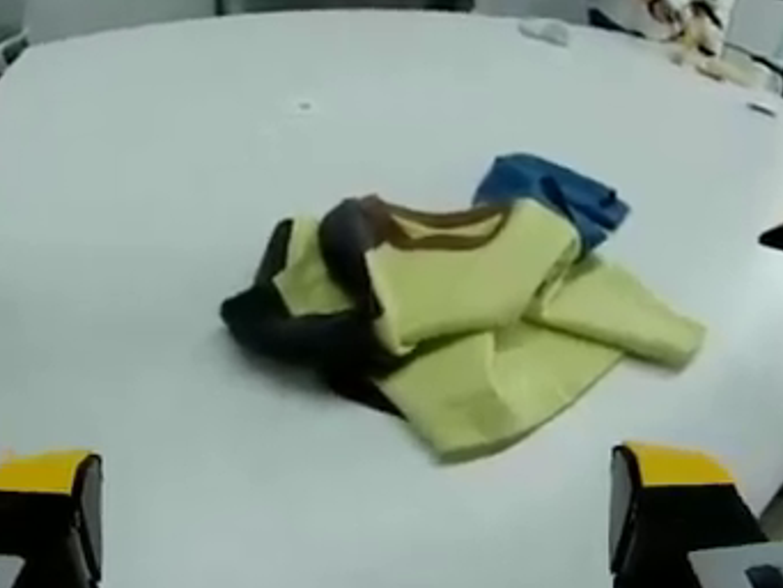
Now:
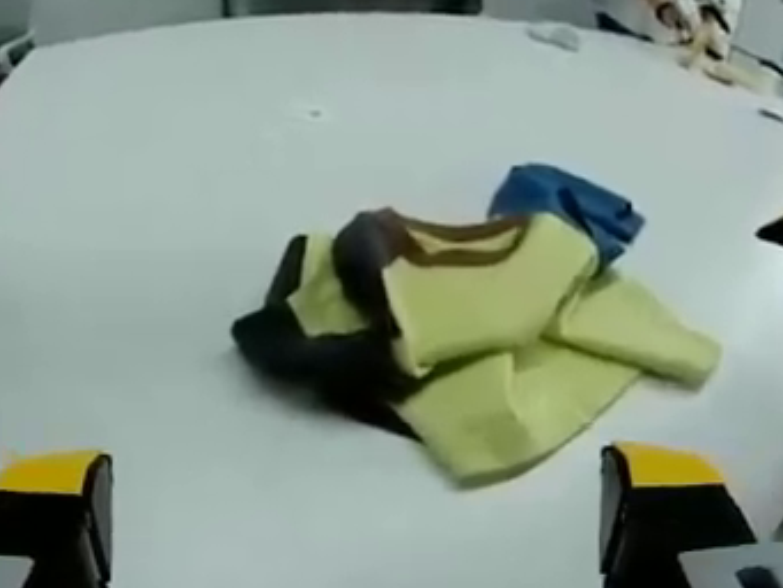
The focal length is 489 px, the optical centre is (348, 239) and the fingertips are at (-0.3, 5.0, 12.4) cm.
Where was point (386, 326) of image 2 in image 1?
[370, 306]
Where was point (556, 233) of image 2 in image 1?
[538, 218]
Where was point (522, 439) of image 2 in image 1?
[504, 416]
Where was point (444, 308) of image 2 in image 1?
[426, 290]
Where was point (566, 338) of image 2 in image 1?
[547, 320]
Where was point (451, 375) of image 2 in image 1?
[433, 353]
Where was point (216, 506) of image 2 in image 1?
[206, 486]
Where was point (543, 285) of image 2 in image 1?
[524, 269]
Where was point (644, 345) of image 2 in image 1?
[625, 327]
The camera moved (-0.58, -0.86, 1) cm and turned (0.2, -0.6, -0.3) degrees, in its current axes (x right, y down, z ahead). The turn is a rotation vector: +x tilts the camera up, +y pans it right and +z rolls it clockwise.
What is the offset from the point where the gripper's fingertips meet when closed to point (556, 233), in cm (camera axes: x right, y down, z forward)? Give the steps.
Same point in image 1: (538, 218)
Lens distortion: too large to triangulate
Estimated depth: about 32.4 cm
Right of the camera: about 14.8 cm
Down from the camera: about -0.5 cm
From the fingertips = (right, down, depth) - fingertips = (14.8, -0.5, 32.4) - (-0.3, 5.0, 12.4) = (15.1, -5.5, 20.0) cm
Is that point where the fingertips would close? no
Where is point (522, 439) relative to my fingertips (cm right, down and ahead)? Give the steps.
Same point in image 1: (504, 416)
Lens distortion: too large to triangulate
Estimated depth: about 22.8 cm
Right of the camera: about 9.1 cm
Down from the camera: about 10.4 cm
From the fingertips = (right, down, depth) - fingertips = (9.1, 10.4, 22.8) - (-0.3, 5.0, 12.4) = (9.4, 5.4, 10.4) cm
Is that point where the fingertips would close? no
